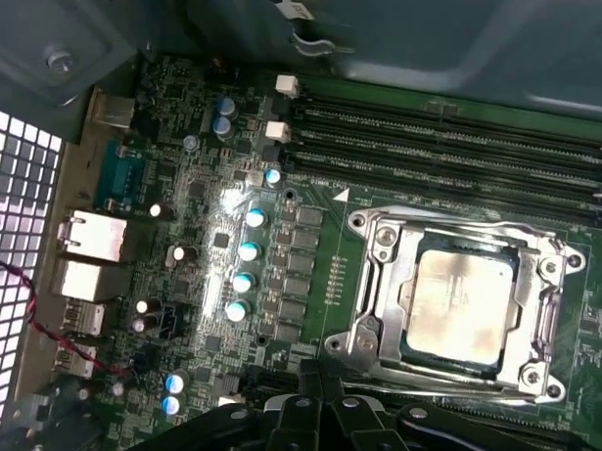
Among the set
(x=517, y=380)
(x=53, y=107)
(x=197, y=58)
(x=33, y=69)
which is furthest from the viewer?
(x=197, y=58)

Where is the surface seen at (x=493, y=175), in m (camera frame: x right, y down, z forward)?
(0.085, -0.022, 0.172)

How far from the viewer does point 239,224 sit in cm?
17.8

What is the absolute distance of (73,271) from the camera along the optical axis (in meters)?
0.151

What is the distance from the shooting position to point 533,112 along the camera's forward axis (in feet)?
0.572

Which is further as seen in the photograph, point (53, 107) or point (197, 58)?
point (197, 58)

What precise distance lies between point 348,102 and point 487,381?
135 millimetres

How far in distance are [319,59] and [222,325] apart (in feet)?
0.415

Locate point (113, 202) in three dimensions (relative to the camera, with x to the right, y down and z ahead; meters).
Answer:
(-0.087, -0.010, 0.177)

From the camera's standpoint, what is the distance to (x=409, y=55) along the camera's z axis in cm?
15.9

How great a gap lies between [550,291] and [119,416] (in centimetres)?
19.9

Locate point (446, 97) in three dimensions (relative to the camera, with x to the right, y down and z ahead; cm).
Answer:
(6.6, -5.8, 17.7)

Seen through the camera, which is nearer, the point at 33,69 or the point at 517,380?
the point at 33,69

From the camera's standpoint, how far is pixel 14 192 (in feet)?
0.417

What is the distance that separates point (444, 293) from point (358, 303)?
0.036m

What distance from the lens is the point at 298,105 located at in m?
0.174

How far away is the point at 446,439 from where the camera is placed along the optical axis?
10.0cm

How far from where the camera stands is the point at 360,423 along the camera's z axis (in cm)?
10.0

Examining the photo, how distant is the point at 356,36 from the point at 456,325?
0.124 m

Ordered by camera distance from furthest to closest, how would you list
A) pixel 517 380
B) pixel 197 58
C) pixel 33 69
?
pixel 197 58 > pixel 517 380 > pixel 33 69

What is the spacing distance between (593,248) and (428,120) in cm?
9.1

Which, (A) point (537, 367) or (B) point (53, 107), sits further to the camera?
(A) point (537, 367)

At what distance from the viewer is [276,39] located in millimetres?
161
